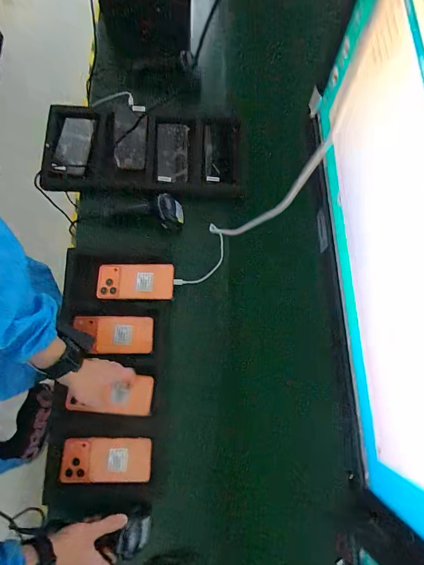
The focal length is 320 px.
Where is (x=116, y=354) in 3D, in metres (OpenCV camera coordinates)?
(-0.200, 0.150, 0.674)

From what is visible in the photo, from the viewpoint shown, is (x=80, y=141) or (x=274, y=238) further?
(x=80, y=141)

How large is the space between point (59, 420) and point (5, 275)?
344 millimetres

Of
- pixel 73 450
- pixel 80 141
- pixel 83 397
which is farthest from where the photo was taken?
pixel 80 141

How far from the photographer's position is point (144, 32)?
0.89 metres

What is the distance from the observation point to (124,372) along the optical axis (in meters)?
0.59

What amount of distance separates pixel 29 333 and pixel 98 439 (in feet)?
0.98

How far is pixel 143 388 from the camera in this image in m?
0.65

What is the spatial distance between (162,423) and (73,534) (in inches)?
8.47

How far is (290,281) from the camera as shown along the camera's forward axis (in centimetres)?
64.9

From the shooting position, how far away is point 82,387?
20.40 inches

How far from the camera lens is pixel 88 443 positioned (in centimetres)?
61.4

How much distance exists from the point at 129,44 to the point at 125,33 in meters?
0.03

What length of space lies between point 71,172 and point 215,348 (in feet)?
1.72

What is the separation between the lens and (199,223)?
29.06 inches

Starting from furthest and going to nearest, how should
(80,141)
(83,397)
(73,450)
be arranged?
(80,141) > (73,450) > (83,397)

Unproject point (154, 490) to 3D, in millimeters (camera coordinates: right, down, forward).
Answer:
(-108, 394, 612)

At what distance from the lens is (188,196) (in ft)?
2.50

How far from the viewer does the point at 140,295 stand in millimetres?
692

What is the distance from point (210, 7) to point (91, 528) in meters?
1.16

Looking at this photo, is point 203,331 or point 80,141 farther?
point 80,141

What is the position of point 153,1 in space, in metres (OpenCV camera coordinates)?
(-0.146, -0.702, 0.808)

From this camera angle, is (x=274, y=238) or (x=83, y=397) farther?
(x=274, y=238)
